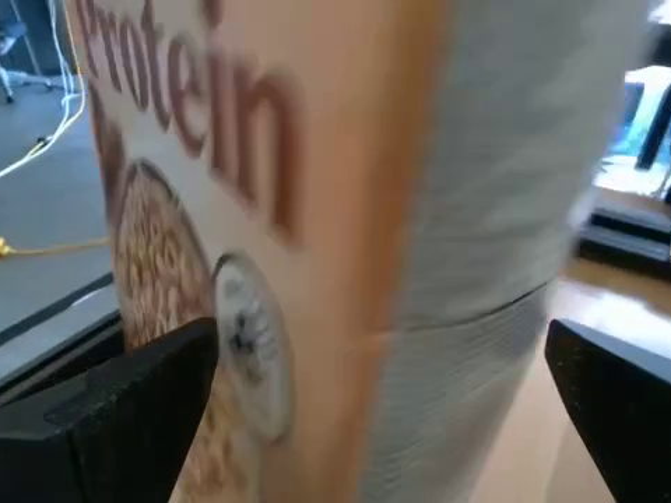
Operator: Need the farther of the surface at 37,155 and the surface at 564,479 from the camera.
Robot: The surface at 37,155.
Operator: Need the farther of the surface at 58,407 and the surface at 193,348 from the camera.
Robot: The surface at 193,348.
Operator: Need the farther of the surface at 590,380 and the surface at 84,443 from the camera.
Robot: The surface at 590,380.
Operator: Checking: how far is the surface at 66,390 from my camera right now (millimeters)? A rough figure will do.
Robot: 69 mm.
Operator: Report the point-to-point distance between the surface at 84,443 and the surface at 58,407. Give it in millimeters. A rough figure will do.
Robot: 7 mm.
